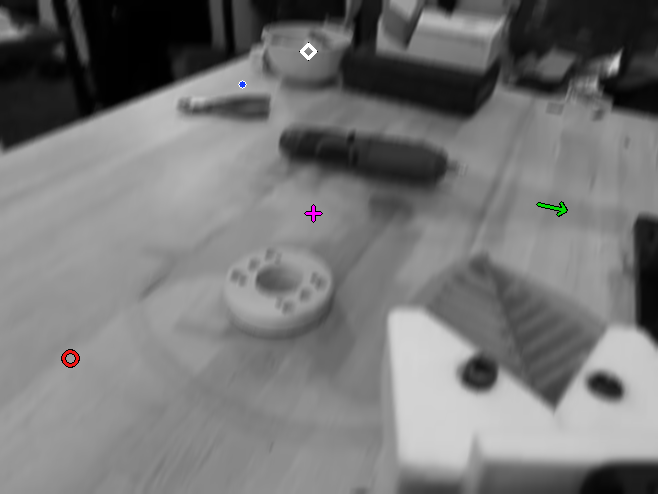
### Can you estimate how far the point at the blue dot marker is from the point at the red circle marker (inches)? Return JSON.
{"result_in": 23.3}

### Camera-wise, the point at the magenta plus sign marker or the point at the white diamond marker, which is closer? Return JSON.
{"result": "point at the magenta plus sign marker"}

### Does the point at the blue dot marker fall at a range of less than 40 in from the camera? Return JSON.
{"result": true}

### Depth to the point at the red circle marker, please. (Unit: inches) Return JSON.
{"result_in": 14.2}

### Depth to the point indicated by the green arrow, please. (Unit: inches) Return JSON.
{"result_in": 21.7}

